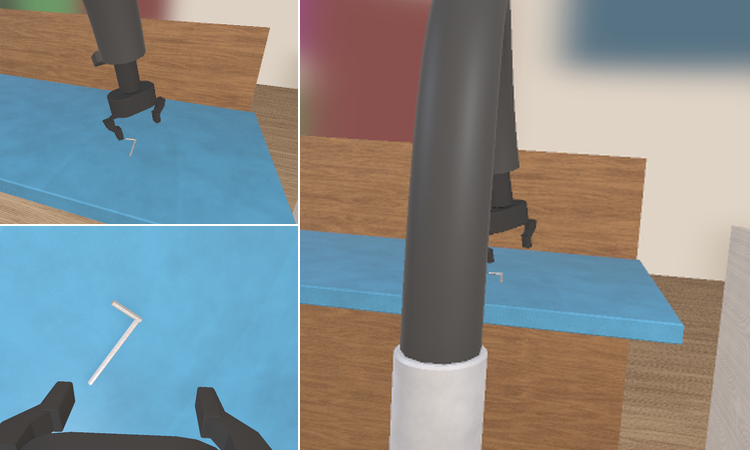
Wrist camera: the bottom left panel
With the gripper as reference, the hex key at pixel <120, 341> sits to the left.
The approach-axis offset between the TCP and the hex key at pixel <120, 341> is 4.1 cm.
